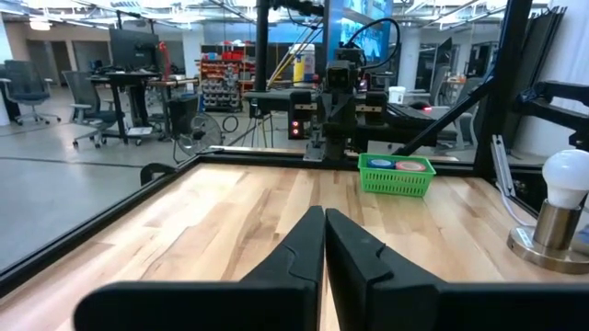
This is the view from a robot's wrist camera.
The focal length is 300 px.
Does the stand near 556,228 appear closer to the camera than pixel 509,85 in this picture? Write 1 for yes and 0 for no.

1

The green basket near 396,176 further away than pixel 248,270? Write 1 for yes and 0 for no.

1

From where this photo was taken, how far away is pixel 258,251?

0.398m

how far away is pixel 288,190 from the camera in this shot

0.583m

Along the viewing direction, how far away is pixel 414,40?

3.589m

Find the depth of pixel 188,255.

0.393m

How far into the scene is pixel 515,245, counting from the camera?

0.399m

